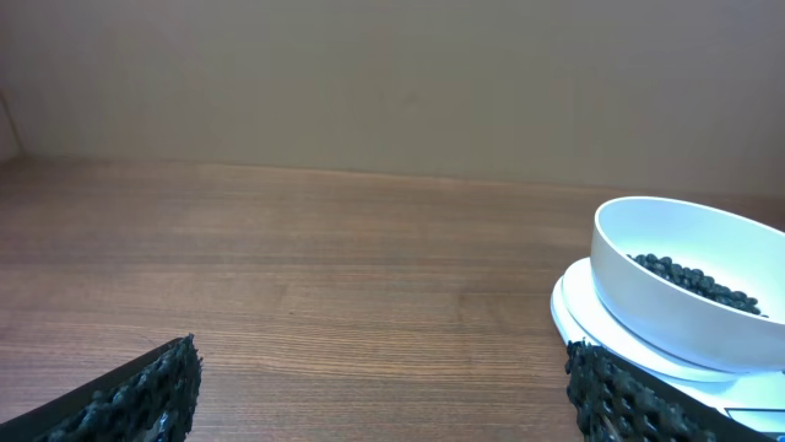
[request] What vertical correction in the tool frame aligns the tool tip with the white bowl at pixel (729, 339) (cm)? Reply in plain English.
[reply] For the arm to point straight at the white bowl at pixel (729, 339), its up/down shift in the gripper's own frame is 9.8 cm down.
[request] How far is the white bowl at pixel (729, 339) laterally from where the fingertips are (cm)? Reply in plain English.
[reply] The arm's lateral step to align the jaws with the white bowl at pixel (729, 339) is 20.5 cm to the right.
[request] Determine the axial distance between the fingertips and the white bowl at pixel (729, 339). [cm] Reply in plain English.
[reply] The along-axis distance from the fingertips to the white bowl at pixel (729, 339) works out to 11.5 cm.
